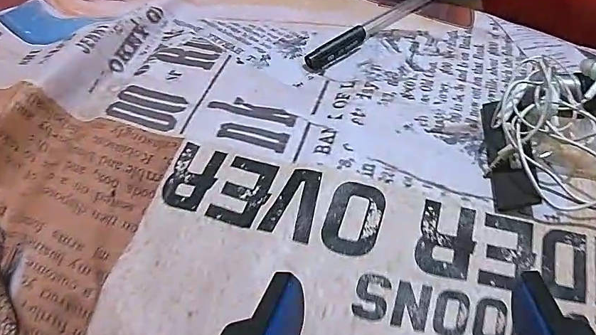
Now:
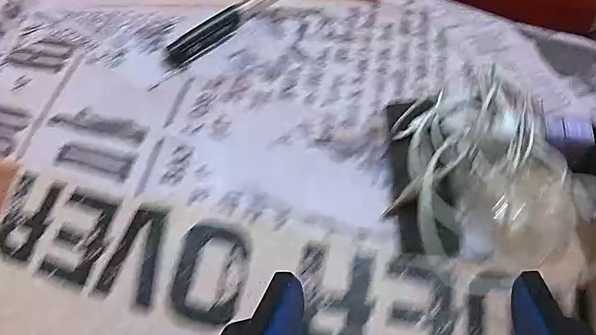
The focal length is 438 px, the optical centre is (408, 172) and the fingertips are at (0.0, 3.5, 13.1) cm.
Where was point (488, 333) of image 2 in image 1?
[558, 272]
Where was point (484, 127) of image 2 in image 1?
[556, 125]
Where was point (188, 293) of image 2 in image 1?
[339, 230]
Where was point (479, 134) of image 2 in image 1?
[552, 130]
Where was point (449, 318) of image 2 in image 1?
[530, 258]
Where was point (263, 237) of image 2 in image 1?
[394, 194]
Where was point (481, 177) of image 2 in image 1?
[553, 162]
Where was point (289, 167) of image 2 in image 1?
[412, 147]
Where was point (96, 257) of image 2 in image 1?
[259, 205]
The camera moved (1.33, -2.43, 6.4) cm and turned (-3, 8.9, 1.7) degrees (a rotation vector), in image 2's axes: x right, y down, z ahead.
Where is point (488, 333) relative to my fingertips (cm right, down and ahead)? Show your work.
Match in image 1: (558, 272)
Lens distortion: small
Corrected for the turn = (558, 272) rotated by (3, -8.9, -1.7) degrees = (487, 241)
Parallax in y = 241 - 333 = -92 px
Pixels from centre = 241 - 172 = 69 px
Depth = (focal length * move down - pixels from centre * move ahead) / parallax = (438 * (-2.43) - 69 * 6.4) / (-92) = (-1064.34 - 441.6) / (-92) = -1505.94 / (-92) = 16.4 cm
Right of the camera: about 3.2 cm
Down from the camera: about 6.4 cm
From the fingertips = (right, down, depth) - fingertips = (3.2, 6.4, 16.4) - (0.0, 3.5, 13.1) = (3.2, 2.9, 3.3) cm
Between the fingers? no
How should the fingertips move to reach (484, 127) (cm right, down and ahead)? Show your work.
Match in image 1: (556, 125)
Lens distortion: too large to triangulate
Depth by eye: about 20.3 cm
Right of the camera = (x - centre x) * depth / focal length = (484 - 408) * 20.3 / 438 = 3.5 cm
Down from the camera = (y - centre y) * depth / focal length = (127 - 172) * 20.3 / 438 = -2.1 cm
From the fingertips = (right, down, depth) - fingertips = (3.5, -2.1, 20.3) - (0.0, 3.5, 13.1) = (3.5, -5.6, 7.2) cm
Between the fingers? no
